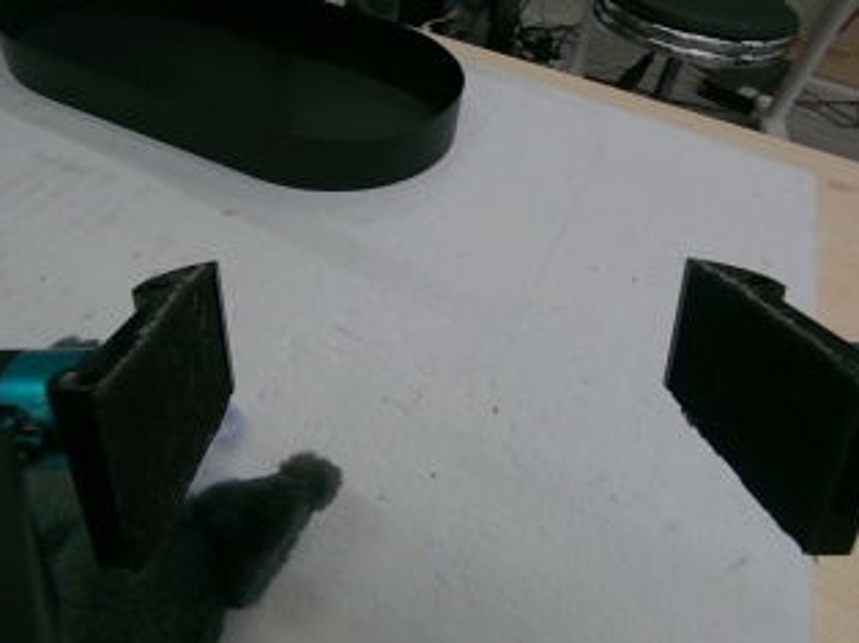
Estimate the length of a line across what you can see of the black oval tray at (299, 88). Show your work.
Actual size ≈ 23.6 cm
Edges: (45, 94), (460, 94)
Size in pixels = 460 - 45 = 415 px
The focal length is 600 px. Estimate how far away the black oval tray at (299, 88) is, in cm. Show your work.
Depth = focal length × actual size / size in pixels = 600 × 23.6 / 415 = 34.1 cm
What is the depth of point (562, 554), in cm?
18.8
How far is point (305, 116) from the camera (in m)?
0.35
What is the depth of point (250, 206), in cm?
29.1
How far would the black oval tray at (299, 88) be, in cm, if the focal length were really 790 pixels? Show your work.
Depth = focal length × actual size / size in pixels = 790 × 23.6 / 415 = 44.9 cm
